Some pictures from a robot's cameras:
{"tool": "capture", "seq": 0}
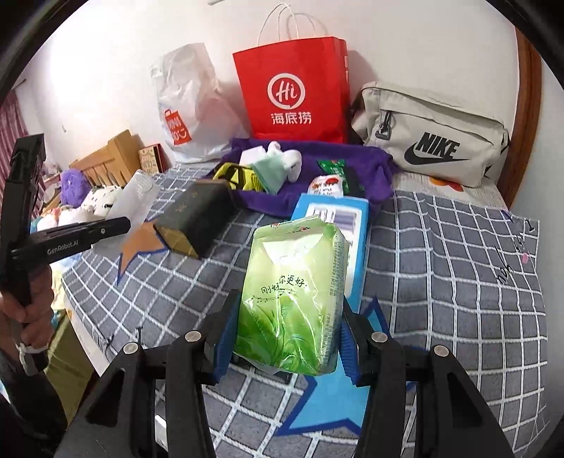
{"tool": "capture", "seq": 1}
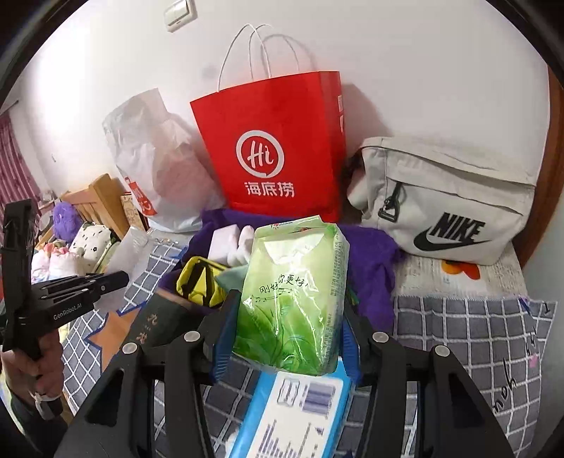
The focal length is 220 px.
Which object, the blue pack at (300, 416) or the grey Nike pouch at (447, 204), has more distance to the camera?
the grey Nike pouch
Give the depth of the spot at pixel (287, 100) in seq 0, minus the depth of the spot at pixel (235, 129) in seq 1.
93 mm
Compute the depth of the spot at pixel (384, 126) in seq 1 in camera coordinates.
327 mm
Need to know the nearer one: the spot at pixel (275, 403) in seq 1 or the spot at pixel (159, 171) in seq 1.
the spot at pixel (275, 403) in seq 1
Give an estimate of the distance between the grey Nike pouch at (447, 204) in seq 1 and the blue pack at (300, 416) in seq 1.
314 mm
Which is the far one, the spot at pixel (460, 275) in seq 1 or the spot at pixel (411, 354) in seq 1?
the spot at pixel (460, 275) in seq 1
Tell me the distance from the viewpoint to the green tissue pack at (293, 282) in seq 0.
100 mm
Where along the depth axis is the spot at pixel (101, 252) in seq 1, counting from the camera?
885 mm
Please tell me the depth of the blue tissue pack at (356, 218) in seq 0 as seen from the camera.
232 mm
